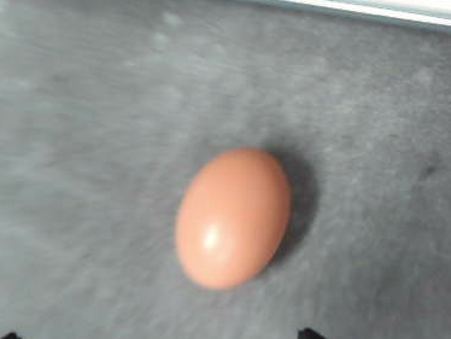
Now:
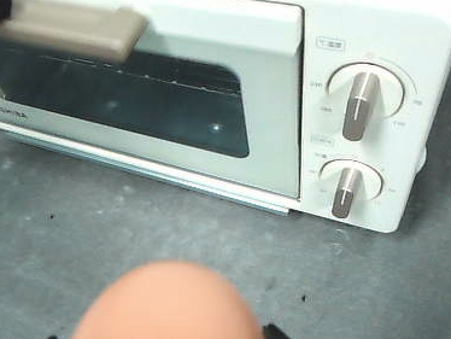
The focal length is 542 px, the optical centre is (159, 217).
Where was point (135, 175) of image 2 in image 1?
out of view
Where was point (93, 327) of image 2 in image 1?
moved
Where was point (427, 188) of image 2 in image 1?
out of view
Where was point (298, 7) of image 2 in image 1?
out of view
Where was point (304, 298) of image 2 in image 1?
out of view
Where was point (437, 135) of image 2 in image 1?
out of view
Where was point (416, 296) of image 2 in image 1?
out of view
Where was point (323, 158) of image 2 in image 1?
out of view
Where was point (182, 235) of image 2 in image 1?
[265, 90]
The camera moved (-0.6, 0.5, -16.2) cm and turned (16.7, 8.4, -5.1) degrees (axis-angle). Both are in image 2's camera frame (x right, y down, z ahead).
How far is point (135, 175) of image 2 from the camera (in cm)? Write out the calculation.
Match in image 1: out of view, so can't triangulate
Depth by eye ≈ 46.7 cm
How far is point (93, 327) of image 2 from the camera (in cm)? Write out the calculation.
Match in image 1: it moved, so can't triangulate
Depth by eye ≈ 10.1 cm
